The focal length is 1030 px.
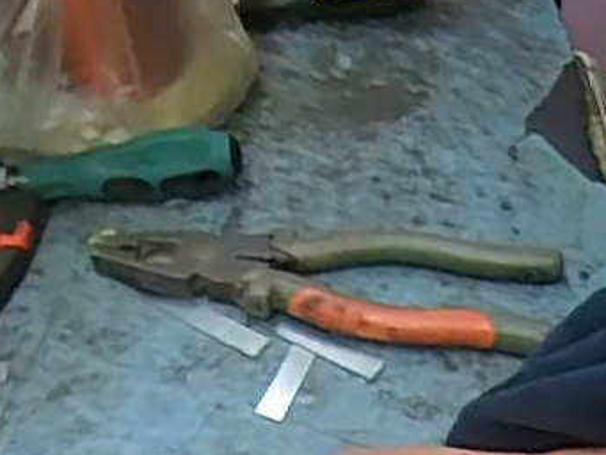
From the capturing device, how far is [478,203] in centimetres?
47.5

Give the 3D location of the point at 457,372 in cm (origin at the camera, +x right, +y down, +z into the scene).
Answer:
(6.1, 5.7, 40.9)

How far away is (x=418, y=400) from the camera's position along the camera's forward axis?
1.307 ft

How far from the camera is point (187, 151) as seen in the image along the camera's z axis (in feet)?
1.543

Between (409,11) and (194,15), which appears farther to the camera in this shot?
(409,11)

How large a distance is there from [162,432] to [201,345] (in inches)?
1.64

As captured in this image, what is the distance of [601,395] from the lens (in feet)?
0.769

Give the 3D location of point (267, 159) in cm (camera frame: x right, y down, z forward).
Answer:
(-1.7, -3.4, 50.9)

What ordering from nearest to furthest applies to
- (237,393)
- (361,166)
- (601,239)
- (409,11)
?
(237,393)
(601,239)
(361,166)
(409,11)

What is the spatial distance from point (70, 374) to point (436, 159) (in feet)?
0.658

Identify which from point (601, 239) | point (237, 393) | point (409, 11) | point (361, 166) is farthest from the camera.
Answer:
point (409, 11)

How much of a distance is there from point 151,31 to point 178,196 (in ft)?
0.258

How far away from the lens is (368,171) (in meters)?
0.501

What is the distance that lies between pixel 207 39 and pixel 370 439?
0.217 metres

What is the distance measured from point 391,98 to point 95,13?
163mm

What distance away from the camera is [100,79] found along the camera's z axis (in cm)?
47.4

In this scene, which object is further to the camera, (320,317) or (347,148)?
(347,148)

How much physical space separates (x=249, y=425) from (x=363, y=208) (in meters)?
0.128

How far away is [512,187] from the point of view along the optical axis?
18.98 inches

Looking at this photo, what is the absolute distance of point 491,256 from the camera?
433 millimetres

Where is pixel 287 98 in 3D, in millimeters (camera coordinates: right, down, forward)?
(-9, -69, 549)

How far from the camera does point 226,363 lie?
0.414 m

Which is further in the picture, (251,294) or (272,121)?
(272,121)
